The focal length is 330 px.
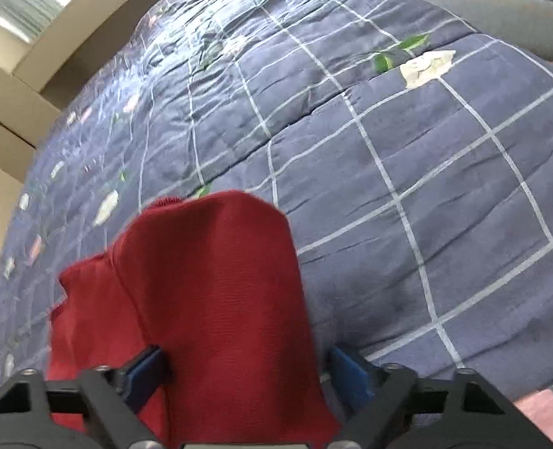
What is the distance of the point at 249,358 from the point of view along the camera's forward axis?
4.53 inches

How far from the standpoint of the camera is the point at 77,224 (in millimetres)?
398

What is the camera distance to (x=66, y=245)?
38.7 cm

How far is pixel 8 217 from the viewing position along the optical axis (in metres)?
1.38

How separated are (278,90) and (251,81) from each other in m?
0.05

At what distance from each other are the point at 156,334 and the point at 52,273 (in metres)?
0.35

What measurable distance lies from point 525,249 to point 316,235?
4.28 inches

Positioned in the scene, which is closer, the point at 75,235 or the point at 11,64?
the point at 75,235

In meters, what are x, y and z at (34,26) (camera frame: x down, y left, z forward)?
(-1.187, 1.286, 1.287)

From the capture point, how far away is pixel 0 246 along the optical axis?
126.1 cm

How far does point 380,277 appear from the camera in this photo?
0.15m

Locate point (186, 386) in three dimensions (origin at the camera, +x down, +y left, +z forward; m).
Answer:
(0.063, 0.035, 0.119)

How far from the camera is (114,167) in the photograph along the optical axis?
0.42 meters

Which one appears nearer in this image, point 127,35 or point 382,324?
point 382,324

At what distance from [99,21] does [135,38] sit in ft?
1.85

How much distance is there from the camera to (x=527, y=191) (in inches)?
5.13

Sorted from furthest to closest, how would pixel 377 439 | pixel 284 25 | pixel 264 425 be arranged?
pixel 284 25
pixel 264 425
pixel 377 439

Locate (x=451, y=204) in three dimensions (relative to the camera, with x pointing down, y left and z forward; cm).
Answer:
(-1.2, -8.6, 15.1)

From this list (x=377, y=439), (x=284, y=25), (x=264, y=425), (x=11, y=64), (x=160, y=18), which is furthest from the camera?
(x=11, y=64)

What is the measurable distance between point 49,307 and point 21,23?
192.0 cm

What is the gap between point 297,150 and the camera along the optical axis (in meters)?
0.22

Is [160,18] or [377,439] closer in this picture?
[377,439]

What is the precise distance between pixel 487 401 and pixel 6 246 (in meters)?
0.89
